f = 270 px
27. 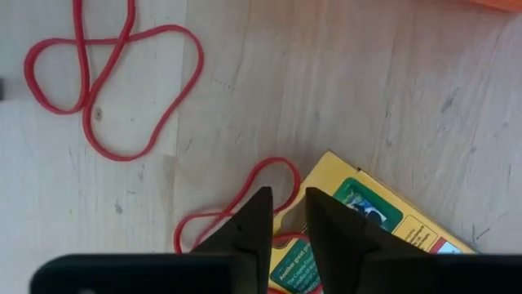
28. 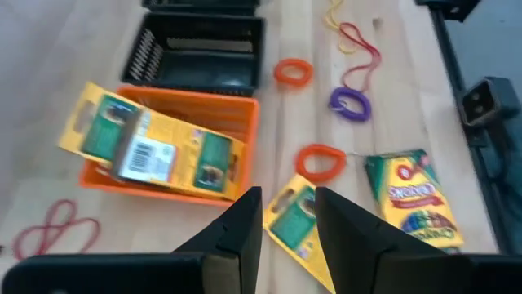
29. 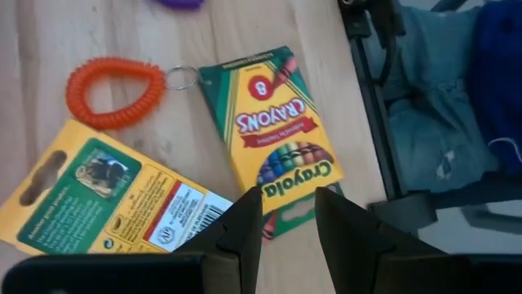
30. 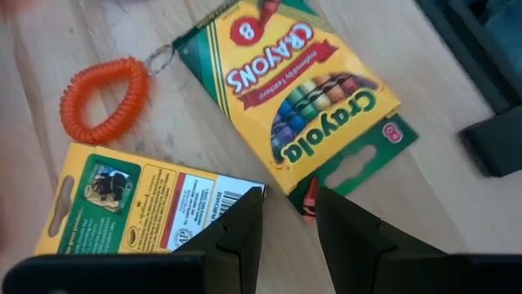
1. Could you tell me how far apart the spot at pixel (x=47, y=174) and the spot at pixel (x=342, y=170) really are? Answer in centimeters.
about 17 cm
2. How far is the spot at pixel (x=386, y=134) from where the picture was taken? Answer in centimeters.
about 13 cm
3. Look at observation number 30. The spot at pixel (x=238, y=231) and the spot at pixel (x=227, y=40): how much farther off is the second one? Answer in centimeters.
about 7 cm
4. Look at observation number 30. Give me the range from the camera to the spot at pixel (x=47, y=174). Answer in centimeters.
about 16 cm
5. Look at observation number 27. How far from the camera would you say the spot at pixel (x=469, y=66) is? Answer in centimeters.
about 12 cm
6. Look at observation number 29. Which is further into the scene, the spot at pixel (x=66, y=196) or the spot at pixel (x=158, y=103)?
the spot at pixel (x=158, y=103)
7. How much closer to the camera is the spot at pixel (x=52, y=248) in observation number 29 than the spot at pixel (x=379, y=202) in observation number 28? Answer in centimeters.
14 cm
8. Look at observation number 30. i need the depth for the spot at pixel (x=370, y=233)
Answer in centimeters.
about 7 cm
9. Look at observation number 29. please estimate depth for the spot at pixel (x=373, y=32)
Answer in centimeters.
about 22 cm
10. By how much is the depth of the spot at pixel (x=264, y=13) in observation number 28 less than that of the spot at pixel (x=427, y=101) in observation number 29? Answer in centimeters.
11 cm
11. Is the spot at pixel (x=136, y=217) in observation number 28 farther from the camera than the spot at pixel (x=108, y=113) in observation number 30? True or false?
true
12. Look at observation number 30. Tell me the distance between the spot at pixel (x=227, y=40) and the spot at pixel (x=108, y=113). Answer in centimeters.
about 8 cm
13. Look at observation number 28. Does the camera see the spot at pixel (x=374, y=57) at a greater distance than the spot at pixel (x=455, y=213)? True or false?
true
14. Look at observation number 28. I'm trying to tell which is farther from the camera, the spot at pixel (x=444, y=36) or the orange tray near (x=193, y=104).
the spot at pixel (x=444, y=36)
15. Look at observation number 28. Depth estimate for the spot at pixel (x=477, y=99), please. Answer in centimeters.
about 30 cm
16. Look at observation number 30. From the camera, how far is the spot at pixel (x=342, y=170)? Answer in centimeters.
about 13 cm
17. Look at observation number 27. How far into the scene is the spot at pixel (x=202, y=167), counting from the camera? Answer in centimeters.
about 13 cm
